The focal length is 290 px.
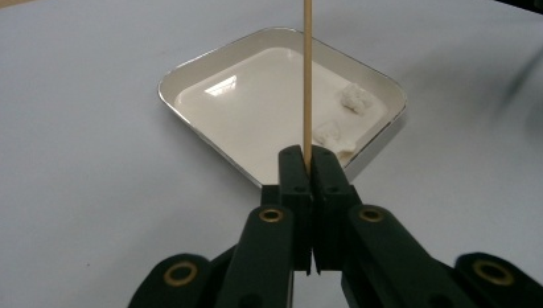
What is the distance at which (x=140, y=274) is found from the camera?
14.2 centimetres

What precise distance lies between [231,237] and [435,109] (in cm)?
19.8

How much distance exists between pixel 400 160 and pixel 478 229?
0.200 feet

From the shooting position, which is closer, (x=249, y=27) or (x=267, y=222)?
(x=267, y=222)

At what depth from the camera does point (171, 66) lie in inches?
9.98

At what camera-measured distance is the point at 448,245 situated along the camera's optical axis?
0.16 m

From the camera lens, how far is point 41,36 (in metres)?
0.27

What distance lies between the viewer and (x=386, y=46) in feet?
0.99

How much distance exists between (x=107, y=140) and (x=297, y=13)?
25.6 centimetres

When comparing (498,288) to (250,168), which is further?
(250,168)

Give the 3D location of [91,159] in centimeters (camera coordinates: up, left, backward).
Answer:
(-0.3, 11.6, -18.4)

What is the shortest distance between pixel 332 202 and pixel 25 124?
227 millimetres

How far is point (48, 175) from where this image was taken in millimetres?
175

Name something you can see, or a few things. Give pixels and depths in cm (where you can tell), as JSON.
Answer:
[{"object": "thin wooden skewer", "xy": [308, 74]}, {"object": "tray", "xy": [193, 68], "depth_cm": 23.0}]

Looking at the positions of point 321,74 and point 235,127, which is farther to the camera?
point 321,74

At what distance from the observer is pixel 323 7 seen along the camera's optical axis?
1.159 ft

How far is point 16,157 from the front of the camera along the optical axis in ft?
0.59

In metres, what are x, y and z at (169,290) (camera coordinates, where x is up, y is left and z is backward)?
(-0.025, 0.019, -0.053)
